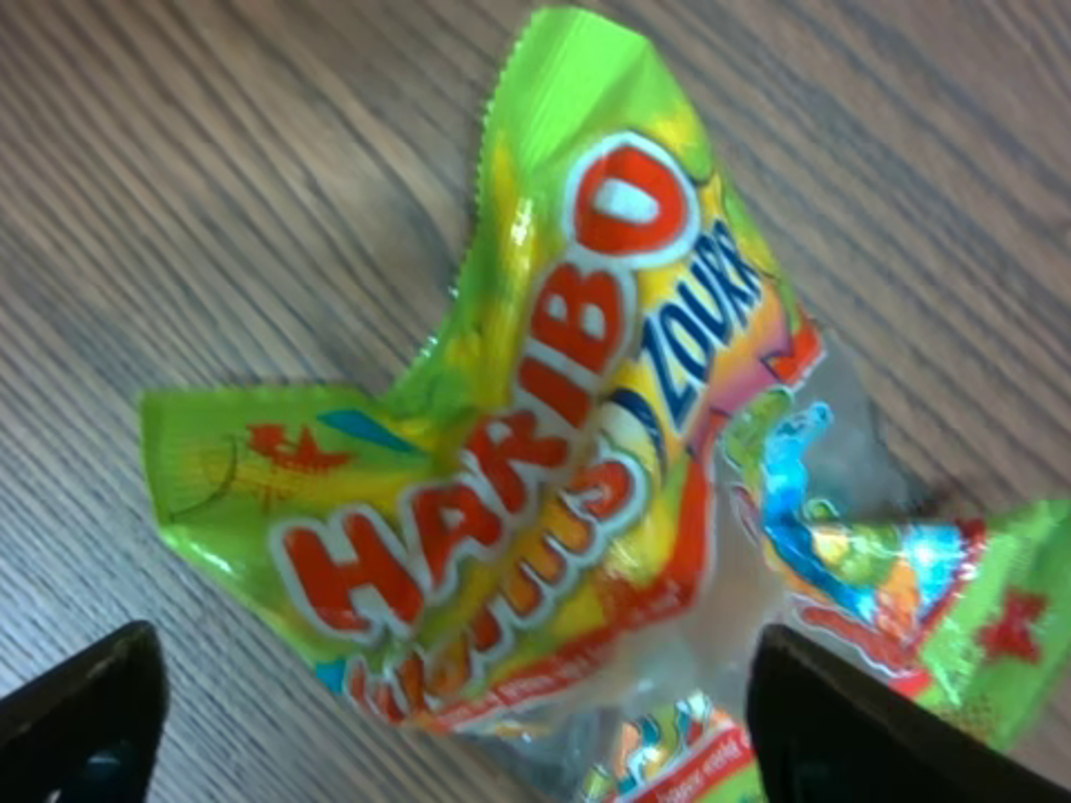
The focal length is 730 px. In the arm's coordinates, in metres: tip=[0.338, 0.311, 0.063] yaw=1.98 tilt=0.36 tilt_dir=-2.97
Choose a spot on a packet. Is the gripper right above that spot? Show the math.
Packet: pixel (520, 536)
Spot straight below the gripper: (440, 603)
Error right in the picture ≈ 0.012 m
Error up in the picture ≈ 0.011 m
Picture right, in the arm's axes = (cos(yaw), sin(yaw)) = (cos(1.98), sin(1.98)) = (-0.398, 0.917)
Picture up, in the arm's axes = (-sin(yaw), cos(yaw)) = (-0.917, -0.398)
Move = error right × picture right + error up × picture up = 0.012 × (-0.398, 0.917) + 0.011 × (-0.917, -0.398) = (-0.015, 0.007) m
Target = tip + move = (0.338, 0.311) + (-0.015, 0.007) = (0.323, 0.318) m
Distance to move = √((-0.015)² + 0.007²) = 0.017 m
Lined up (within 0.02 m)? 0.017 < 0.02, so yes
